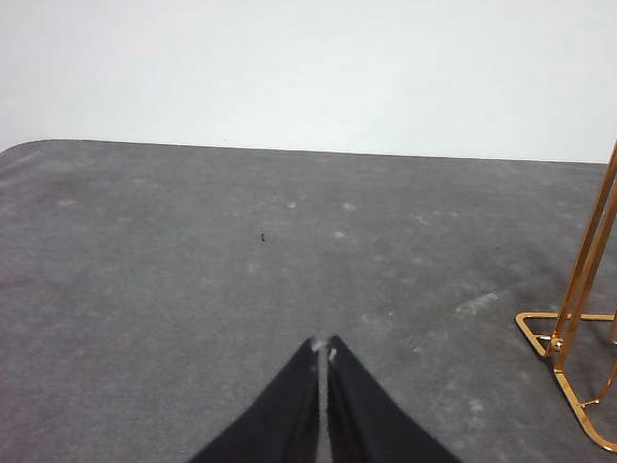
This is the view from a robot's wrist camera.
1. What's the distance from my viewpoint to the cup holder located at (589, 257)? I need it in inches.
~11.6 in.
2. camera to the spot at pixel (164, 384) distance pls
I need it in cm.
~30.3 cm.
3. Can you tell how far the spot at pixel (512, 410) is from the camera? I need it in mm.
~297 mm.
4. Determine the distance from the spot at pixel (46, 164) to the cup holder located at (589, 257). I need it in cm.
~59.9 cm.
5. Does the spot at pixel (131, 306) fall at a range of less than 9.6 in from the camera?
Nope.
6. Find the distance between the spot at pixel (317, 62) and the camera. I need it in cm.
~67.3 cm.
